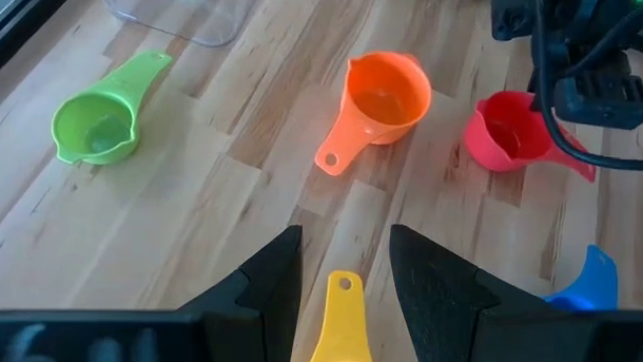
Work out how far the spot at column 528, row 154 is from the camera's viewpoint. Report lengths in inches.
14.3 inches.
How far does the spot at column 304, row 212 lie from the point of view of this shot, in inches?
12.9 inches.
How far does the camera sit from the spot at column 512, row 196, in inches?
14.5 inches.
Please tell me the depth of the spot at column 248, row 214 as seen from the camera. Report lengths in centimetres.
31.8 centimetres.
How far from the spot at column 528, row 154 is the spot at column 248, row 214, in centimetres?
29.8 centimetres.
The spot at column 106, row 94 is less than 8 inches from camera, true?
Nope.
